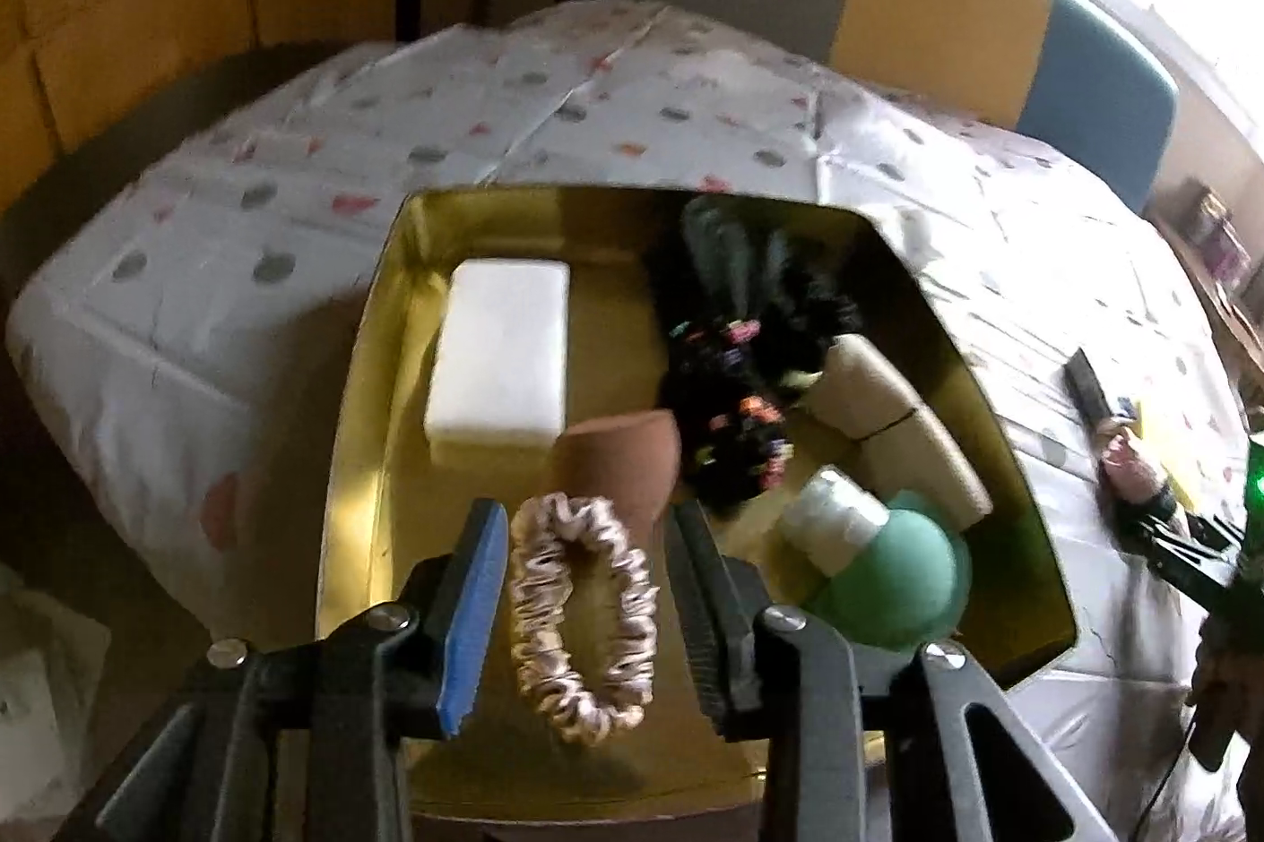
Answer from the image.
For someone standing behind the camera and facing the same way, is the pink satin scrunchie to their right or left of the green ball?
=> Left
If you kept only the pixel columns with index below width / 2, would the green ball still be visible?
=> No
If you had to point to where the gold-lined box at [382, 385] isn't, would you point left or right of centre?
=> Right
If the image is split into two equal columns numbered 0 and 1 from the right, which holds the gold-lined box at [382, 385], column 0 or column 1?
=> Column 1
